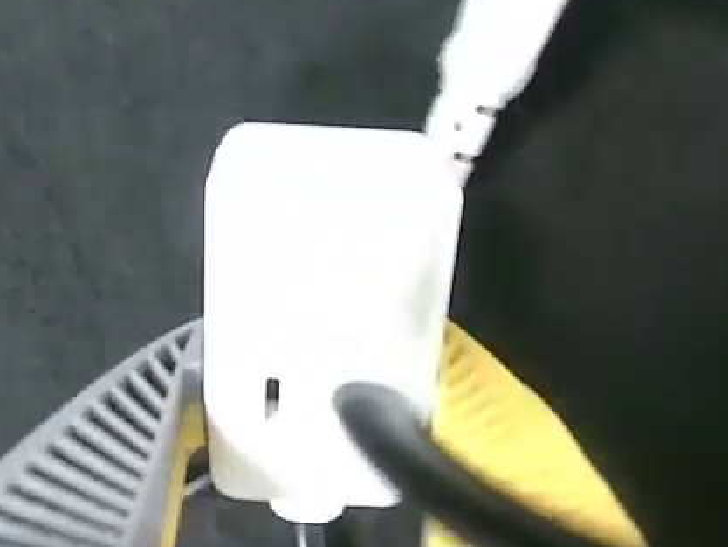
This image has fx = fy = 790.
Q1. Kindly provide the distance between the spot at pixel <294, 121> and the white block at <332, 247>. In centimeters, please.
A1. Around 2.8cm

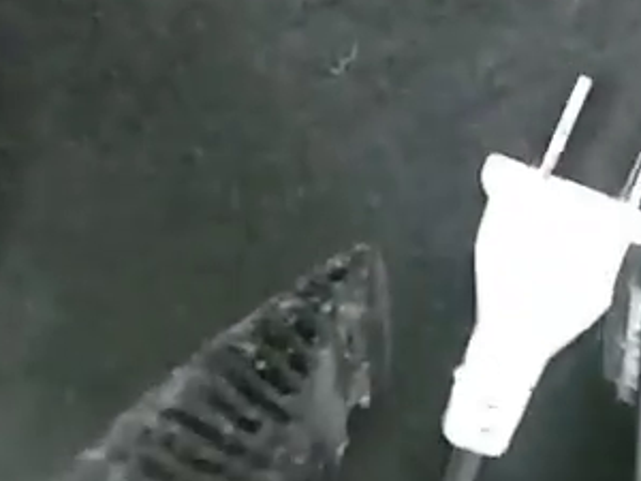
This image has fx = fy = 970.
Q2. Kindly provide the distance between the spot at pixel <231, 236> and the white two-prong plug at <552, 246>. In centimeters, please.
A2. Around 4.5cm

